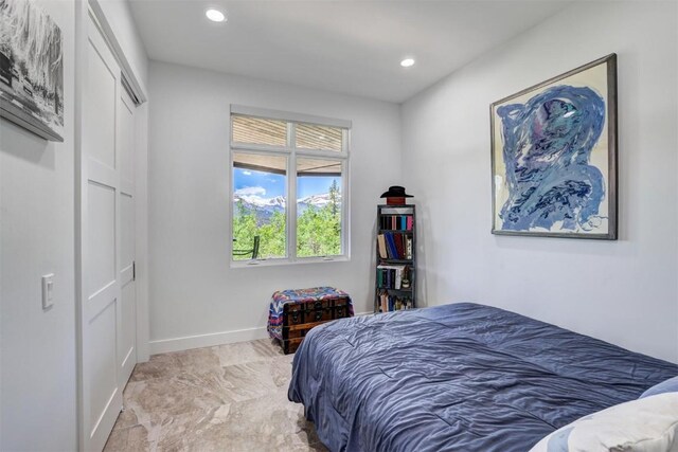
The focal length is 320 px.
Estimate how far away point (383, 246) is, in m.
3.907
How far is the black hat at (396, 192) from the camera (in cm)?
384.4
